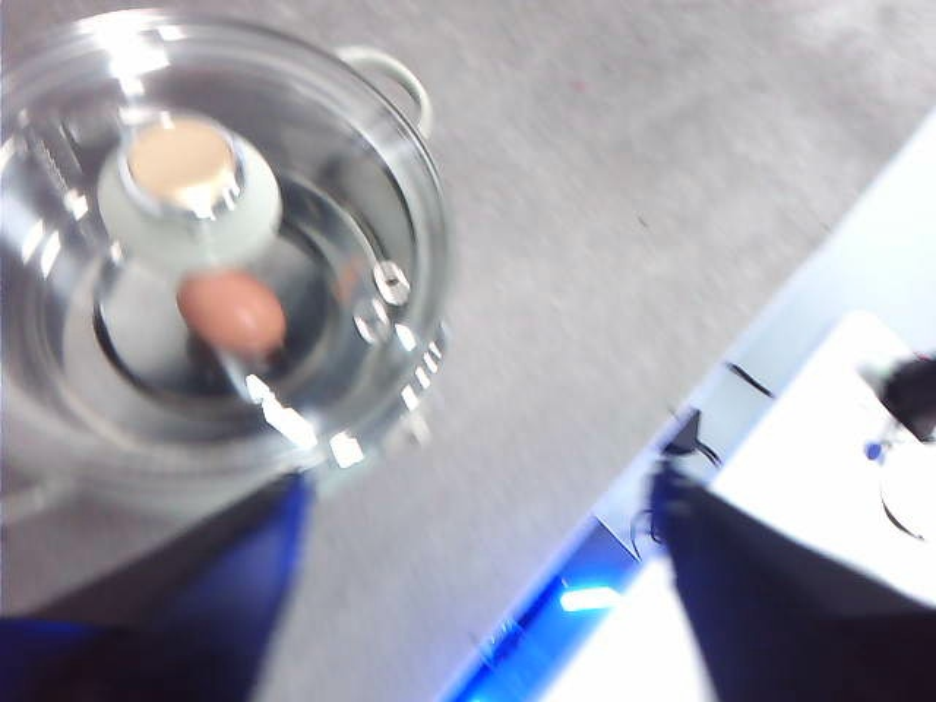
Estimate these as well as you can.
(1) how much left or right till im lined up with the lid @ (225,237)
[inches] Just the number. Use signs: + is right.
Solution: -4.2
(2) How far in front of the tool tip does the lid @ (225,237) sit along the gripper's axis, ignoring sideways offset? [inches] Just the number.
Solution: 6.4
(3) Camera-to-egg @ (228,307) range? [inches] Just the number.
Solution: 14.2
(4) lateral offset of the egg @ (228,307) from the gripper fingers? [inches] Just the number. Use signs: + is right.
Solution: -5.3
